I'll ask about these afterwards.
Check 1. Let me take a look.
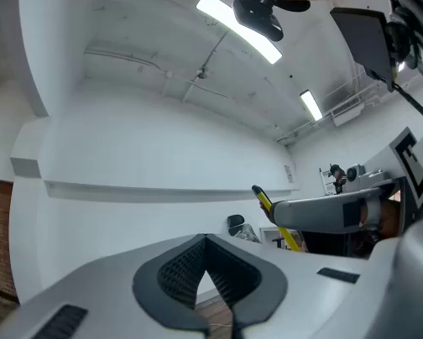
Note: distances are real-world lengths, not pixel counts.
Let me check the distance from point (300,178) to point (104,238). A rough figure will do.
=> around 16 feet
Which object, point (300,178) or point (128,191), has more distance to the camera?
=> point (300,178)
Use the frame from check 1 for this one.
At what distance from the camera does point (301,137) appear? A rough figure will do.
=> around 12 feet
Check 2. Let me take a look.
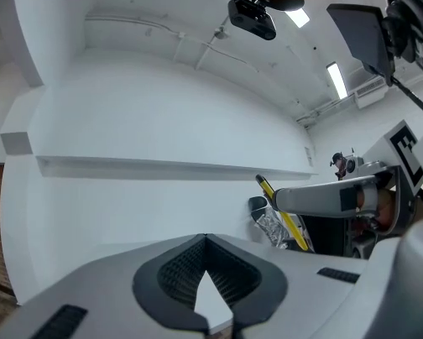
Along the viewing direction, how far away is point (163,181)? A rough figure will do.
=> around 4 feet
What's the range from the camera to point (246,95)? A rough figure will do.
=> around 7 feet
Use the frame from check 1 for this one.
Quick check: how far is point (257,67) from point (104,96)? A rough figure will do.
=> around 8 feet
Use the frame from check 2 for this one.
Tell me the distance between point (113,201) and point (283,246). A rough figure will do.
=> around 6 feet
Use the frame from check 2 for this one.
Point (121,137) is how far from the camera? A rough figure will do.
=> around 3 feet
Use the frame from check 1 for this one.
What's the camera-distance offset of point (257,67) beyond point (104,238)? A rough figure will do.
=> around 3 feet
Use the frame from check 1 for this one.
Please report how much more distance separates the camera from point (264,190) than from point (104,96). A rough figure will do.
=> around 4 feet
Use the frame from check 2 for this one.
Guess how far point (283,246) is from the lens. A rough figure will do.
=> around 4 feet
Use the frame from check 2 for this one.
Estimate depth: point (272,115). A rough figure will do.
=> around 8 feet
